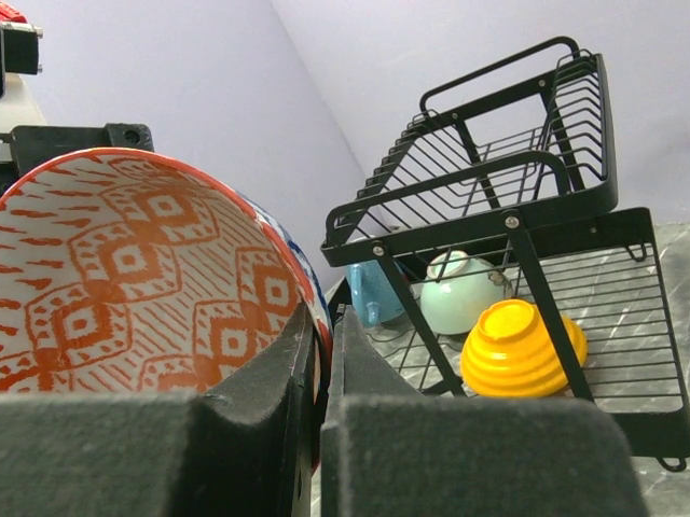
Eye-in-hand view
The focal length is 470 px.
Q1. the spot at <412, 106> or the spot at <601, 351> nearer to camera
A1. The spot at <601, 351>.

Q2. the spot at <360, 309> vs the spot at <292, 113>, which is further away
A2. The spot at <292, 113>.

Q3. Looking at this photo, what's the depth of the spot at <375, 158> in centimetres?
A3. 92.7 cm.

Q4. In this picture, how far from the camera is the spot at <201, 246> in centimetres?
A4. 14.9 cm.

